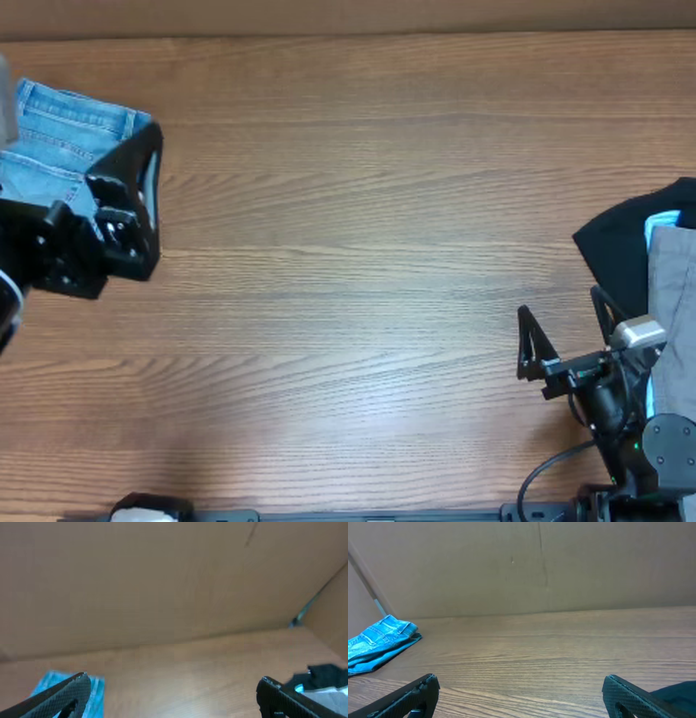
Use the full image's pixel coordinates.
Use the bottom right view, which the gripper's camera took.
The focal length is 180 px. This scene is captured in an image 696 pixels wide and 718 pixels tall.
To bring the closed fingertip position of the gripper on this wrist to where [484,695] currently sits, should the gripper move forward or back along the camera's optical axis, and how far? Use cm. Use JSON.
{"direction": "forward", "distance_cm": 24.9}

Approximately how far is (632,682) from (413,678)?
47.9cm

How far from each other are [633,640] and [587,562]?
25.6cm

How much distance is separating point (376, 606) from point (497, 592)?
0.736 m

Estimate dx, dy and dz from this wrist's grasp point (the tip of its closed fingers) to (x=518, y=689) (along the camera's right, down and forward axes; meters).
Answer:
(-0.004, 0.101, 0.245)

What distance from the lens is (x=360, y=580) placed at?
86.5cm

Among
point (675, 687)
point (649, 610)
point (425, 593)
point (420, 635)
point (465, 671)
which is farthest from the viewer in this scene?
point (425, 593)

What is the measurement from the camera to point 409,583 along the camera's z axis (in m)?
0.764

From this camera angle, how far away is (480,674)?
1.319 ft

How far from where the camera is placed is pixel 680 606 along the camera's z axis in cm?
50.2

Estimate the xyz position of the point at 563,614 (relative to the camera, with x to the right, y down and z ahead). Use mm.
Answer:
(148, -17, 600)

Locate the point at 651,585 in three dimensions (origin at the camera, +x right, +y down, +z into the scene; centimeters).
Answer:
(38.0, -9.8, 50.8)

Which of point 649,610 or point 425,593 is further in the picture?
point 425,593

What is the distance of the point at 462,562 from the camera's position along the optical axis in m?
0.631

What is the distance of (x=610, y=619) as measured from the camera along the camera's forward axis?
51.1 cm

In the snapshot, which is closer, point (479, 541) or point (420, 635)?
point (479, 541)

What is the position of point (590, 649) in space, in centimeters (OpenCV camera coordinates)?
(16.2, 6.9, 41.0)

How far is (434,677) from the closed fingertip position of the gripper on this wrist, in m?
0.046

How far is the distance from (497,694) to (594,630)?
0.986 feet

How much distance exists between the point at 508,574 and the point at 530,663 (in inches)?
13.02

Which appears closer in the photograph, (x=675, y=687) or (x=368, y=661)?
(x=675, y=687)

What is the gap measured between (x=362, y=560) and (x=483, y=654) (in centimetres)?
76.9

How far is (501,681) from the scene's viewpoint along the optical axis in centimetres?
36.8

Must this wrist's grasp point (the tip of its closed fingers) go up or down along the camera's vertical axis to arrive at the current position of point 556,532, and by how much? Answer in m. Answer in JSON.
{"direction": "up", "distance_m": 0.281}

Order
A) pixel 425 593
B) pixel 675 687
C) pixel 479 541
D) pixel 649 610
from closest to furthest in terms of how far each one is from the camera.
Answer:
1. pixel 675 687
2. pixel 649 610
3. pixel 479 541
4. pixel 425 593

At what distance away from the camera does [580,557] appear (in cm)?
52.1

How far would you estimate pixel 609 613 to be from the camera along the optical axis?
0.546m
